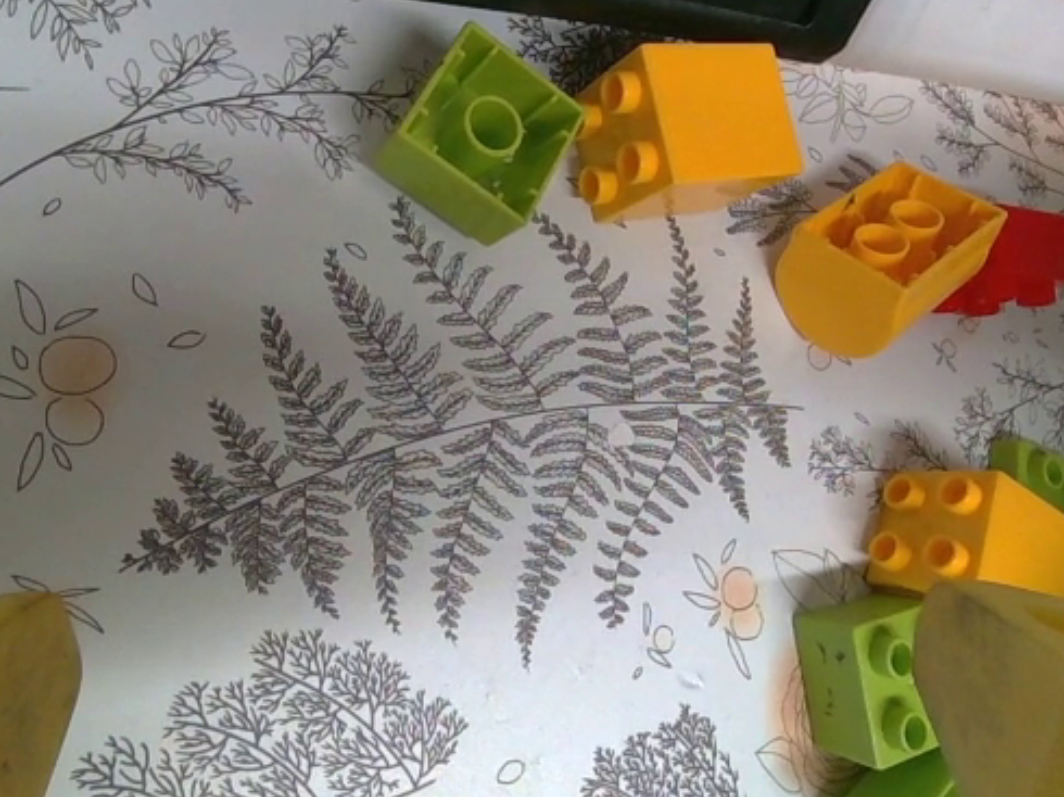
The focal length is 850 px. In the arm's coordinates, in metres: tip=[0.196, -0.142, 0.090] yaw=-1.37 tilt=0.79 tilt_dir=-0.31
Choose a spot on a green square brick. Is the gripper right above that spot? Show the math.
Green square brick: at (483, 129)
Spot straight below the gripper: (314, 575)
Error right in the picture ≈ 0.029 m
Error up in the picture ≈ 0.091 m
Picture right, in the arm's axes = (cos(yaw), sin(yaw)) = (cos(-1.37), sin(-1.37)) = (0.199, -0.980)
Picture up, in the arm's axes = (-sin(yaw), cos(yaw)) = (0.980, 0.199)
Move = error right · picture right + error up · picture up = 0.029 · (0.199, -0.980) + 0.091 · (0.980, 0.199) = (0.095, -0.010) m
Target = tip + move = (0.196, -0.142) + (0.095, -0.010) = (0.291, -0.152) m
Length of the move = √(0.095² + (-0.010)²) = 0.096 m
Lined up (within 0.02 m)? 0.096 ≥ 0.02, so no
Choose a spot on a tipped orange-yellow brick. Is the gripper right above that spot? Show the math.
Tipped orange-yellow brick: at (884, 255)
Spot straight below the gripper: (314, 575)
Error right in the picture ≈ 0.130 m
Error up in the picture ≈ 0.071 m
Picture right, in the arm's axes = (cos(yaw), sin(yaw)) = (cos(-1.37), sin(-1.37)) = (0.199, -0.980)
Picture up, in the arm's axes = (-sin(yaw), cos(yaw)) = (0.980, 0.199)
Move = error right · picture right + error up · picture up = 0.130 · (0.199, -0.980) + 0.071 · (0.980, 0.199) = (0.095, -0.113) m
Target = tip + move = (0.196, -0.142) + (0.095, -0.113) = (0.291, -0.255) m
Length of the move = √(0.095² + (-0.113)²) = 0.148 m
Lined up (within 0.02 m)? 0.148 ≥ 0.02, so no
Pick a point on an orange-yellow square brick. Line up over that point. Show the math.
Orange-yellow square brick: at (689, 124)
Spot straight below the gripper: (314, 575)
Error right in the picture ≈ 0.070 m
Error up in the picture ≈ 0.092 m
Picture right, in the arm's axes = (cos(yaw), sin(yaw)) = (cos(-1.37), sin(-1.37)) = (0.199, -0.980)
Picture up, in the arm's axes = (-sin(yaw), cos(yaw)) = (0.980, 0.199)
Move = error right · picture right + error up · picture up = 0.070 · (0.199, -0.980) + 0.092 · (0.980, 0.199) = (0.104, -0.050) m
Target = tip + move = (0.196, -0.142) + (0.104, -0.050) = (0.300, -0.192) m
Length of the move = √(0.104² + (-0.050)²) = 0.115 m
Lined up already (within 0.02 m)? 0.115 ≥ 0.02, so no
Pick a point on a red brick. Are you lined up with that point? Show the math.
Red brick: at (1015, 259)
Spot straight below the gripper: (314, 575)
Error right in the picture ≈ 0.176 m
Error up in the picture ≈ 0.073 m
Picture right, in the arm's axes = (cos(yaw), sin(yaw)) = (cos(-1.37), sin(-1.37)) = (0.199, -0.980)
Picture up, in the arm's axes = (-sin(yaw), cos(yaw)) = (0.980, 0.199)
Move = error right · picture right + error up · picture up = 0.176 · (0.199, -0.980) + 0.073 · (0.980, 0.199) = (0.107, -0.158) m
Target = tip + move = (0.196, -0.142) + (0.107, -0.158) = (0.303, -0.300) m
Length of the move = √(0.107² + (-0.158)²) = 0.191 m
Lined up (within 0.02 m)? 0.191 ≥ 0.02, so no
